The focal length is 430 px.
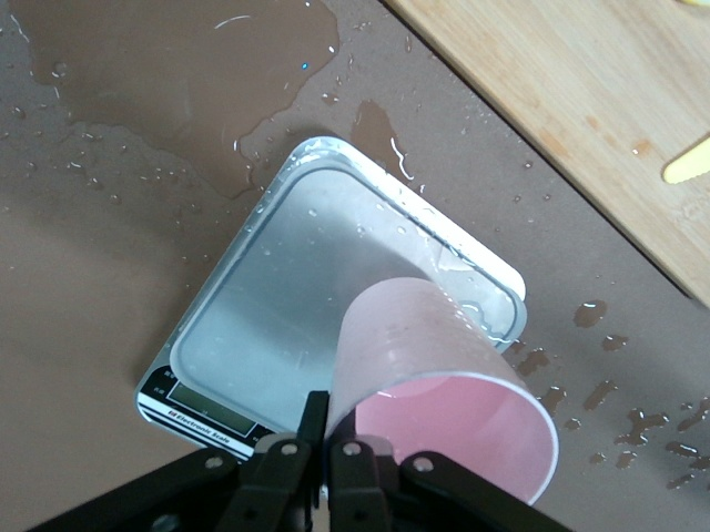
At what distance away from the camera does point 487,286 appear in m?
0.213

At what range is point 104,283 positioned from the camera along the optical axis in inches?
9.62

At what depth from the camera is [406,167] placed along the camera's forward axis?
0.224 meters

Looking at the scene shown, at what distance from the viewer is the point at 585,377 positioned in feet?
0.928

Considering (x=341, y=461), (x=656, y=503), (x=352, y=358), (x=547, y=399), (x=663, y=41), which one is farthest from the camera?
(x=656, y=503)

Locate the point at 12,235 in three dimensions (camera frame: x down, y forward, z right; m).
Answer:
(-0.019, 0.231, -0.188)

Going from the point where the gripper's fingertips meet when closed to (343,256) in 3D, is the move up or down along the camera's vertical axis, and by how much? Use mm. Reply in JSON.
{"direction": "up", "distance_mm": 69}

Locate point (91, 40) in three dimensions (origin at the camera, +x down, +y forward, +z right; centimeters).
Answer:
(-10.6, 19.6, -12.3)

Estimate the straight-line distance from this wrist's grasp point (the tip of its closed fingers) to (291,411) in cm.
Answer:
8.1

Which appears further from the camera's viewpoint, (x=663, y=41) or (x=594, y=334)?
(x=594, y=334)

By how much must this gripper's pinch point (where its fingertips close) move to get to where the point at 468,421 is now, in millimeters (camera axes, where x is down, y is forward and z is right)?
(-1, 11, 55)

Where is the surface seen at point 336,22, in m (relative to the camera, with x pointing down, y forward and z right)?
(-0.114, 0.196, -0.010)

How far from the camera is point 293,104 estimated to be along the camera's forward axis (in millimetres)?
210

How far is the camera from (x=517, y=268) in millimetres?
250

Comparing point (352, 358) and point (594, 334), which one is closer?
point (352, 358)

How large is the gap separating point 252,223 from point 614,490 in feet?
1.105

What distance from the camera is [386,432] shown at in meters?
0.177

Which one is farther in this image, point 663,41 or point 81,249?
point 81,249

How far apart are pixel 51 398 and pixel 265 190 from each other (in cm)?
20.1

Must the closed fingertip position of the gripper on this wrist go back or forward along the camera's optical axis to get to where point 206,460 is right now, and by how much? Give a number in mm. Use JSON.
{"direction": "back", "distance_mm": 55}

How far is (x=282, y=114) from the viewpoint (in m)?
0.212

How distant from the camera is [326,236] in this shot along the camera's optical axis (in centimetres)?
19.8

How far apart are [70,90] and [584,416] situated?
361 mm

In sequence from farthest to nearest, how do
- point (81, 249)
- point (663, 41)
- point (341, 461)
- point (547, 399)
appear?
point (547, 399), point (81, 249), point (663, 41), point (341, 461)

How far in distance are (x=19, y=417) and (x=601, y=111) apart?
1.271ft

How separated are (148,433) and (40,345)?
88 mm

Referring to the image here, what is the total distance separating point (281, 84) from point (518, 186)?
0.133 metres
